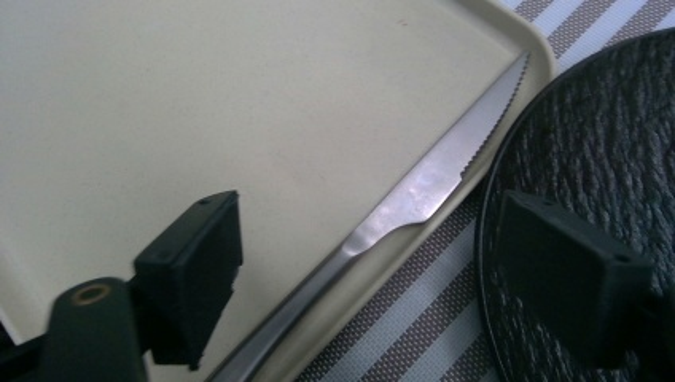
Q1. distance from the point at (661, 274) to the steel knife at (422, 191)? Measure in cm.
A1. About 9.6 cm

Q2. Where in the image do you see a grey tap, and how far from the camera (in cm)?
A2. I don't see the grey tap anywhere in the frame.

